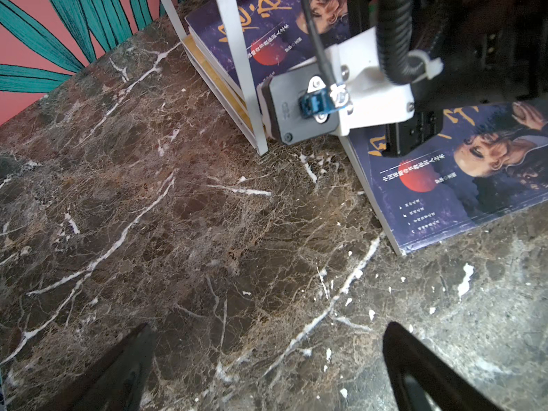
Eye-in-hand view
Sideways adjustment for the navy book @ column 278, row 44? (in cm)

right by 1.3

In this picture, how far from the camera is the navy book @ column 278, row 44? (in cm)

24.9

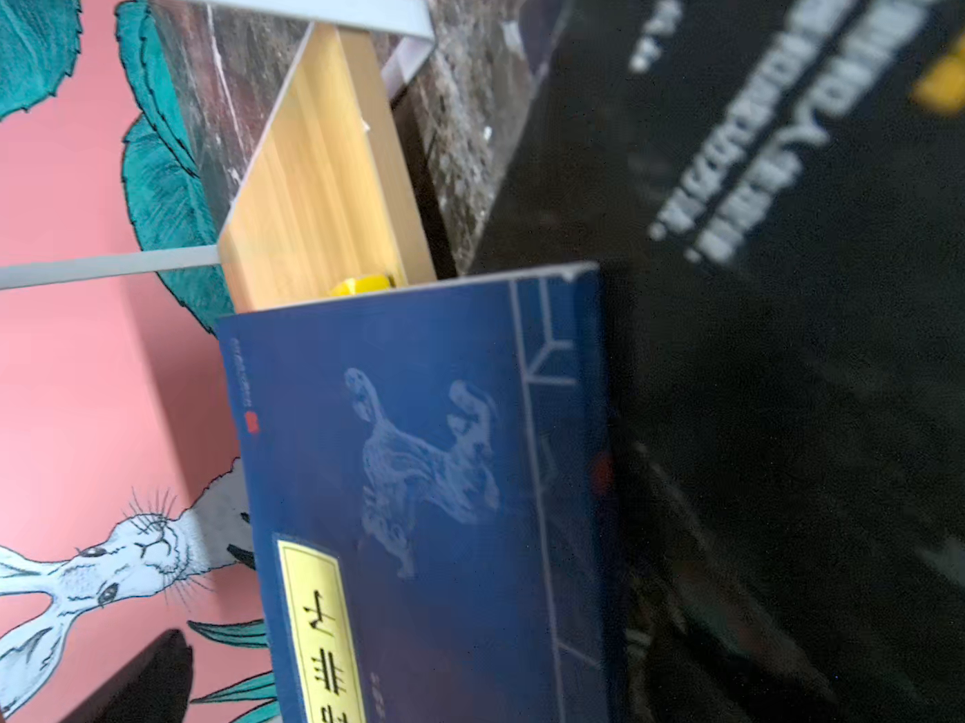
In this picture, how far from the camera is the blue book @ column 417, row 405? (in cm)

10.0

